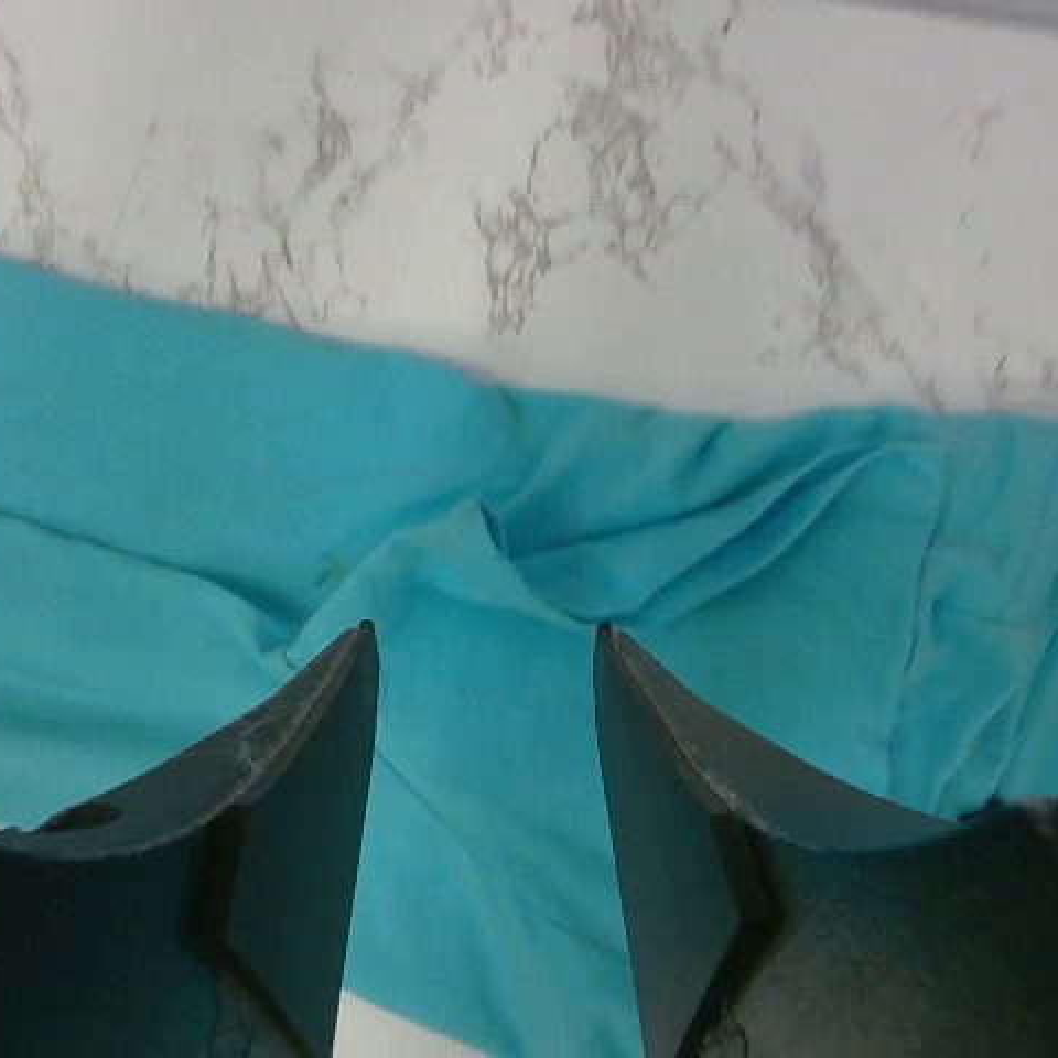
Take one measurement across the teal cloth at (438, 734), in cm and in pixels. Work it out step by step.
True size ~ 19.6 cm
Endpoints: (394, 1007), (496, 390)
Size in pixels = sqrt((496 - 394)**2 + (1007 - 390)**2) = 625 px
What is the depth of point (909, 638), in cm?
23.9
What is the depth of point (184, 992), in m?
0.06
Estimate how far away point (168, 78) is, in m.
0.32
